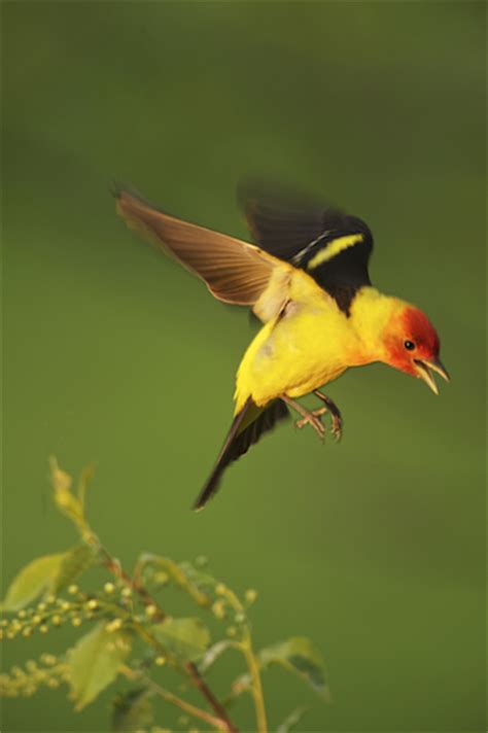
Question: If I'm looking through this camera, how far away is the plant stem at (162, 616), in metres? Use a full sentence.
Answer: The plant stem at (162, 616) lies at roughly 0.664 m from the camera.

